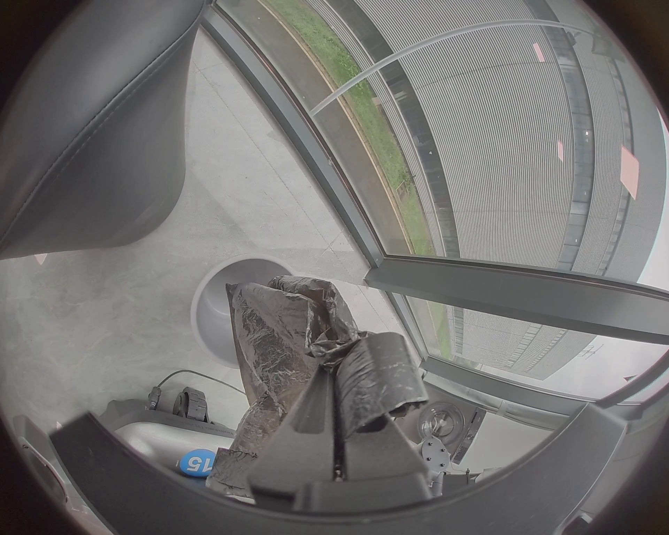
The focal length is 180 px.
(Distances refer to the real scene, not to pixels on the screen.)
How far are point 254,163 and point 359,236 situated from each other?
48.7 cm

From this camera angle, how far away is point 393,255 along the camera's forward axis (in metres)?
0.84

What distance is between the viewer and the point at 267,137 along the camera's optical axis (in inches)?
19.09

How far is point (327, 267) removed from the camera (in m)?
0.71

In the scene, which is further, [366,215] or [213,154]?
[366,215]

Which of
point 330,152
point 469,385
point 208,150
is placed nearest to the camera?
point 208,150

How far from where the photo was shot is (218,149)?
402 millimetres

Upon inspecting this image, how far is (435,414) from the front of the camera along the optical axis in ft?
4.40

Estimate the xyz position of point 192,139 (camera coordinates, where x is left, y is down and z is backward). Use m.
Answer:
(0.389, -0.356, -0.348)

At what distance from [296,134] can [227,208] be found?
33.2 centimetres

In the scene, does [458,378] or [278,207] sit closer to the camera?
[278,207]

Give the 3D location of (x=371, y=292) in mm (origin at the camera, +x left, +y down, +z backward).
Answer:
(-192, 122, -921)

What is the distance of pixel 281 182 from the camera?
54.5 centimetres

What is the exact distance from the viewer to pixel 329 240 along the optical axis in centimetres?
70.4

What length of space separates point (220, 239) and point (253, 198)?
0.512 feet

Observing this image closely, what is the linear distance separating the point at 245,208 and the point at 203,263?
19.6 cm

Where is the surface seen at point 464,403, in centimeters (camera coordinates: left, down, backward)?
(-129.5, 134.9, -129.0)

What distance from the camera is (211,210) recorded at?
0.42 m

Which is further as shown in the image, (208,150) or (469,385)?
(469,385)

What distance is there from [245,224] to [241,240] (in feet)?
0.16

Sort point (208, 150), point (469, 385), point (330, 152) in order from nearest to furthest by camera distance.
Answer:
point (208, 150) < point (330, 152) < point (469, 385)

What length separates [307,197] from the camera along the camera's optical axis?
24.20 inches

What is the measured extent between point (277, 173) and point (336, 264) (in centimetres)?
40.8
